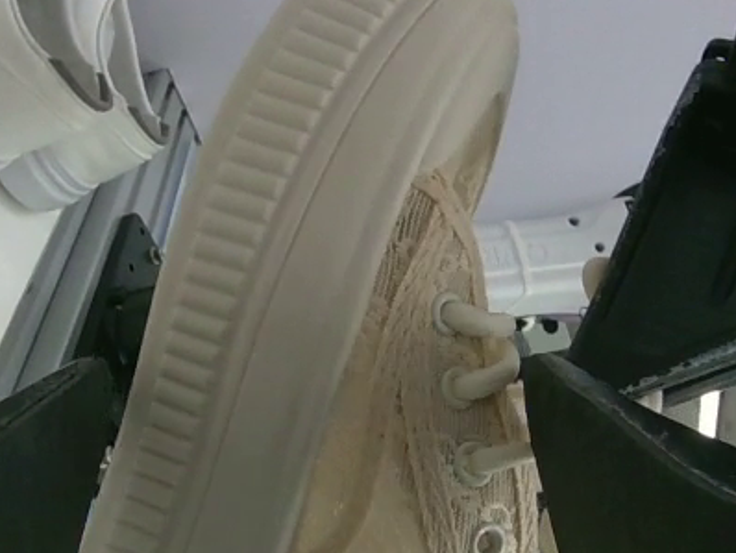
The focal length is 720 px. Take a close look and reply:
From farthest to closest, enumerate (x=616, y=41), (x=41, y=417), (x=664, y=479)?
1. (x=616, y=41)
2. (x=41, y=417)
3. (x=664, y=479)

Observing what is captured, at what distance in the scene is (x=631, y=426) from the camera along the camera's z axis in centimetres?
10.4

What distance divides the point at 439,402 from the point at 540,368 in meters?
0.020

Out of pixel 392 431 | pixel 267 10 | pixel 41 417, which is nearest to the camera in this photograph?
pixel 41 417

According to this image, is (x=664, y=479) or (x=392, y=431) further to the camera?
(x=392, y=431)

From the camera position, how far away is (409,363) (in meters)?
0.140

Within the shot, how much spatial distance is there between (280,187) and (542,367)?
0.204 ft

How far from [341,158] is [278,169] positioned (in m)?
0.011

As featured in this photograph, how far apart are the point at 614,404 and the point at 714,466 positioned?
0.025 meters

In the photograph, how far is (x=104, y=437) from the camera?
0.143m

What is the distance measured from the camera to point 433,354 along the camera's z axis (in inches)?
5.65

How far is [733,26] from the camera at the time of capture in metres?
0.677

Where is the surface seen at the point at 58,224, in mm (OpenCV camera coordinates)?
(-183, -31, 412)

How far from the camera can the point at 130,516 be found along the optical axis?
0.368ft

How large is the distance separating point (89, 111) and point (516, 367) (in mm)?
226

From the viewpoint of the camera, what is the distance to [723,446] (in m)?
0.097

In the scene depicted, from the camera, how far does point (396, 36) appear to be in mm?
127

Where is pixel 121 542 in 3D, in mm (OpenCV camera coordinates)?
(-39, 43, 112)

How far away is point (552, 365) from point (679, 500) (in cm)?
5.2

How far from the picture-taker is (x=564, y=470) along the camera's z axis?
0.414 feet

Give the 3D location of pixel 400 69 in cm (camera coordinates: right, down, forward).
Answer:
(0.5, -3.6, 12.5)

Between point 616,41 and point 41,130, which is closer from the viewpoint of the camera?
point 41,130

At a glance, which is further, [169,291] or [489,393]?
[489,393]
